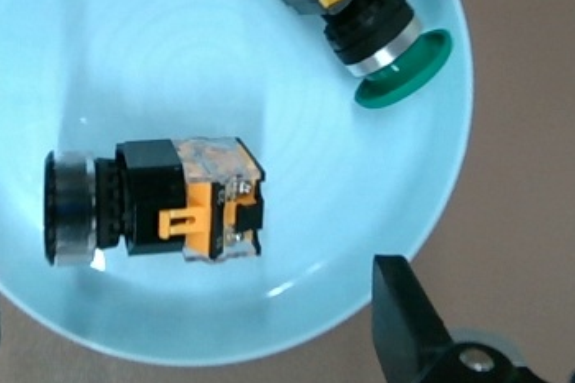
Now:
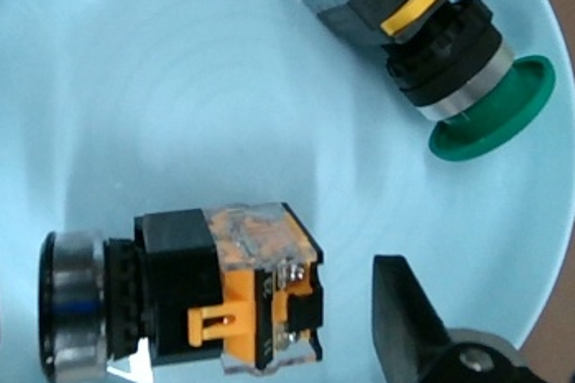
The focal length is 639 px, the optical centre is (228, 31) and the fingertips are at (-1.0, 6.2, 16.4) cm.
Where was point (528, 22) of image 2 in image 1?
[436, 1]
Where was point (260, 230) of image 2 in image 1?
[217, 156]
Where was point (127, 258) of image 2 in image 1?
[113, 172]
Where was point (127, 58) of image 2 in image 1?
[115, 15]
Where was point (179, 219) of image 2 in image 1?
[153, 146]
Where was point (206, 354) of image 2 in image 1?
[171, 245]
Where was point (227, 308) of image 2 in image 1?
[189, 211]
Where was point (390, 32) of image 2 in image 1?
[325, 5]
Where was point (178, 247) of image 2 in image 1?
[152, 165]
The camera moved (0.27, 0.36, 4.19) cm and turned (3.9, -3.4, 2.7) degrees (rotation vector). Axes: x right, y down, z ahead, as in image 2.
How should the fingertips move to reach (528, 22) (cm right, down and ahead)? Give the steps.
Match in image 1: (436, 1)
Lens distortion: small
With the camera's turn undone = (436, 1) rotated by (-3.9, 3.4, -2.7) degrees = (478, 33)
Shift in x = 478 - 528 = -50 px
Pixels from centre = 478 - 228 = 250 px
Depth = (focal length * move right - pixels from centre * move ahead) / shift = (639 * 0.27 - 250 * 4.19) / (-50) = (172.53 - 1047.5) / (-50) = -874.97 / (-50) = 17.5 cm
Right of the camera = (x - centre x) * depth / focal length = (528 - 228) * 17.5 / 639 = 8.2 cm
Down from the camera = (y - centre y) * depth / focal length = (22 - 31) * 17.5 / 639 = -0.2 cm
From the fingertips = (right, down, depth) - fingertips = (8.2, -0.2, 17.5) - (-1.0, 6.2, 16.4) = (9.2, -6.4, 1.1) cm
If I closed now, would that point be between the fingertips? no
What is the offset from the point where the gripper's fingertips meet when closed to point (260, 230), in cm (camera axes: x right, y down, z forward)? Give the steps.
Match in image 1: (217, 156)
Lens distortion: small
With the camera's turn undone = (217, 156) rotated by (-3.9, 3.4, -2.7) degrees = (262, 201)
Shift in y = 201 - 230 = -29 px
Pixels from centre = 201 - 31 = 170 px
Depth = (focal length * move down - pixels from centre * move ahead) / shift = (639 * 0.36 - 170 * 4.19) / (-29) = (230.04 - 712.3) / (-29) = -482.26 / (-29) = 16.6 cm
Right of the camera = (x - centre x) * depth / focal length = (260 - 228) * 16.6 / 639 = 0.8 cm
Down from the camera = (y - centre y) * depth / focal length = (230 - 31) * 16.6 / 639 = 5.2 cm
From the fingertips = (right, down, depth) - fingertips = (0.8, 5.2, 16.6) - (-1.0, 6.2, 16.4) = (1.8, -1.0, 0.2) cm
If I closed now, would that point be between the fingertips? yes
